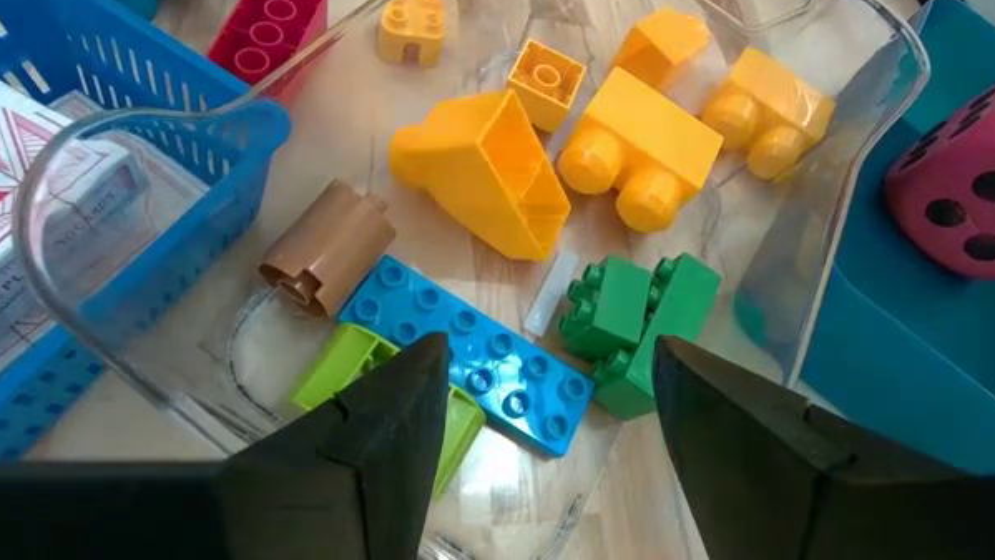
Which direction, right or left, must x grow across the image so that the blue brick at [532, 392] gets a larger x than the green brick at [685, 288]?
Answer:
Left.
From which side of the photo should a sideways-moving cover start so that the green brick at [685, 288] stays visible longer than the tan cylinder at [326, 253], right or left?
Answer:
Left.
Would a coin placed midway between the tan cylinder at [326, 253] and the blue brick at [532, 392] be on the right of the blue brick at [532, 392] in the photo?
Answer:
No.
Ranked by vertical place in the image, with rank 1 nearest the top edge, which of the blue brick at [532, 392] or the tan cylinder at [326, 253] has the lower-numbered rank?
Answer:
The tan cylinder.
